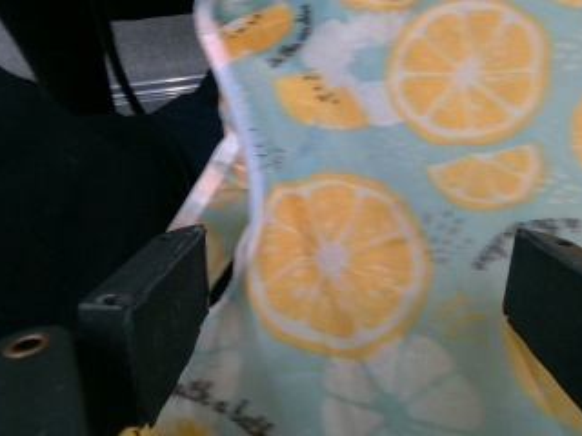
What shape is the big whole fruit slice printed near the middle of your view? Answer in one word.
Round
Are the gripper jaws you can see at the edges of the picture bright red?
No, they're black.
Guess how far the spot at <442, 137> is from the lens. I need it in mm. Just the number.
172
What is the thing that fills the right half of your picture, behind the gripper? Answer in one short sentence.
It is a pale blue-green fabric item printed with citrus slices.
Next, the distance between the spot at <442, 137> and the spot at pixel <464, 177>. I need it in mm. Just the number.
21
